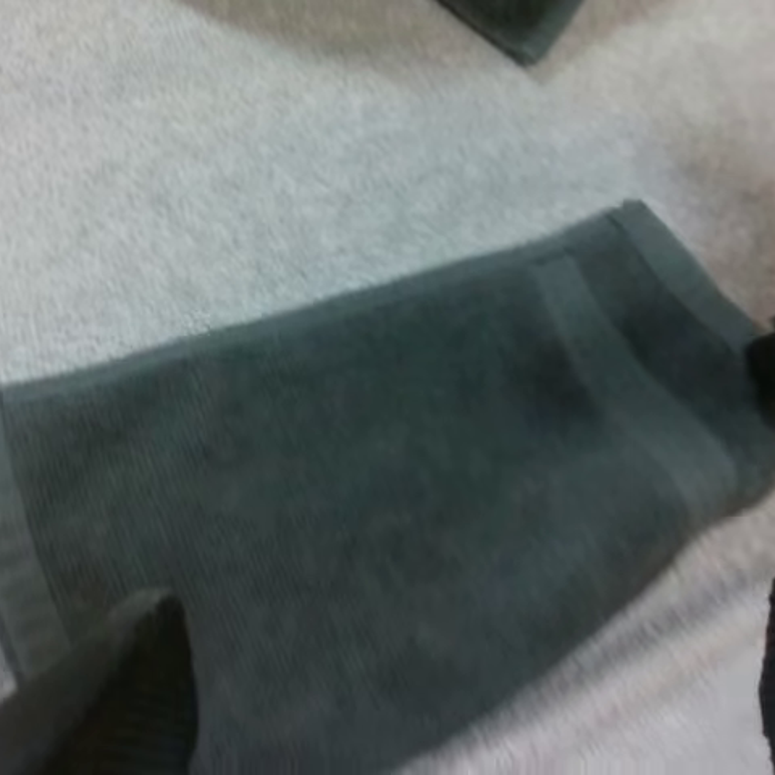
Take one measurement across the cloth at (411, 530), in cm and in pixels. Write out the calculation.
Actual size ≈ 15.3 cm
Edge pixels: (344, 299), (468, 721)
Apparent size = √((468 - 344)² + (721 - 299)²) = 440 px
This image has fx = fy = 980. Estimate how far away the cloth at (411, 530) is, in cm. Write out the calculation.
Distance from the camera = focal length · actual size / apparent size = 980 · 15.3 / 440 = 34.1 cm
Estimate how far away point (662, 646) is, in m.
0.371
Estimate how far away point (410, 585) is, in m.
0.323
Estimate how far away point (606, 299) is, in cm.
41.2
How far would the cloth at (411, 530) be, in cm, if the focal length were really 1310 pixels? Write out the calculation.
Distance from the camera = focal length · actual size / apparent size = 1310 · 15.3 / 440 = 45.6 cm
